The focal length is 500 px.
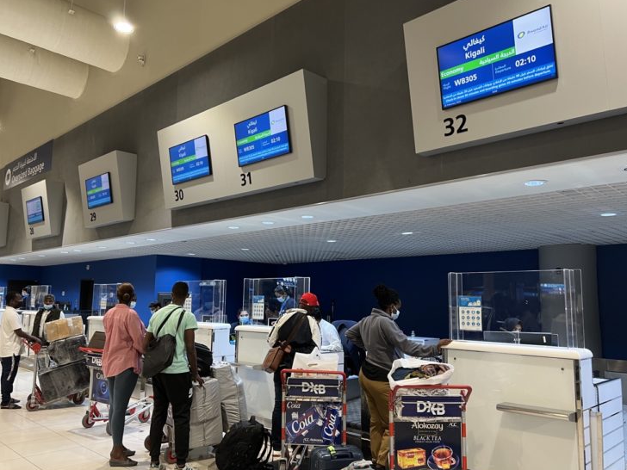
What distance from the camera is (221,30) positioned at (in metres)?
6.04

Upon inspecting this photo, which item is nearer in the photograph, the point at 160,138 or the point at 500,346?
the point at 500,346

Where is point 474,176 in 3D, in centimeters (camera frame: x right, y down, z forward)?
(113, -41, 354)

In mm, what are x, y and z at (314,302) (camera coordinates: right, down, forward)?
(11, 641, 4729)

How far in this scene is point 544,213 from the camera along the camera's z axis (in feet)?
18.0

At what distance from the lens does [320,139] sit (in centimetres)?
454

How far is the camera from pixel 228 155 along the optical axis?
541 cm

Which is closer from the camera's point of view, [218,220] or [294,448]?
[294,448]

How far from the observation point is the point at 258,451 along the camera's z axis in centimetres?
432

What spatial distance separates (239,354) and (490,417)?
3169 mm

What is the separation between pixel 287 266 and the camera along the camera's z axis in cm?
1494

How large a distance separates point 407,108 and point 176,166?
322 centimetres

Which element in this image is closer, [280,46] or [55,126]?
[280,46]

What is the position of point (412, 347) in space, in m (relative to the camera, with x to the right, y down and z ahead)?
(0.79, 0.90, 4.01)

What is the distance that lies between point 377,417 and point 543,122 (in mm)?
2602

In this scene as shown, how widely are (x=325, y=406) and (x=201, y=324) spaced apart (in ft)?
9.00

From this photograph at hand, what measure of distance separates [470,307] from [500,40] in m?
2.20

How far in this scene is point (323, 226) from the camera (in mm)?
6475

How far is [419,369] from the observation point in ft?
11.8

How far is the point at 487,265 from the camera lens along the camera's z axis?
10.2 metres

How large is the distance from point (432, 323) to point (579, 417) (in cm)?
747

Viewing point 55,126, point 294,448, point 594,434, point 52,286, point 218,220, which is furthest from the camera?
point 52,286

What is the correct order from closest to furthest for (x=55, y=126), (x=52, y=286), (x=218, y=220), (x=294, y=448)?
(x=294, y=448) < (x=218, y=220) < (x=55, y=126) < (x=52, y=286)
